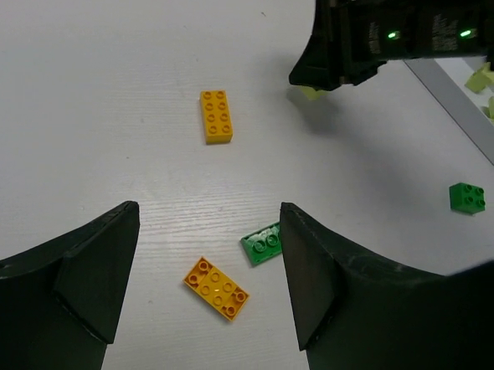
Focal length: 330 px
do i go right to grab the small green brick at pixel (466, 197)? yes
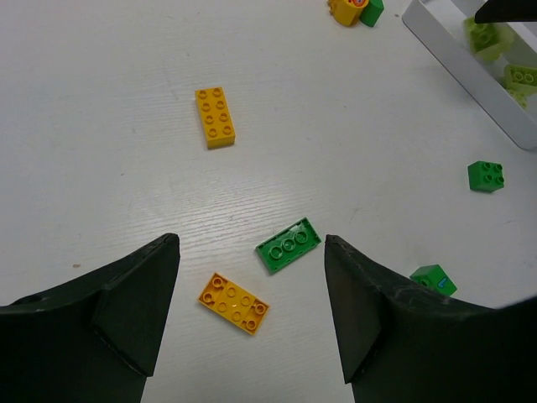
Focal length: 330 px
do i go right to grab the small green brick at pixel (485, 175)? yes
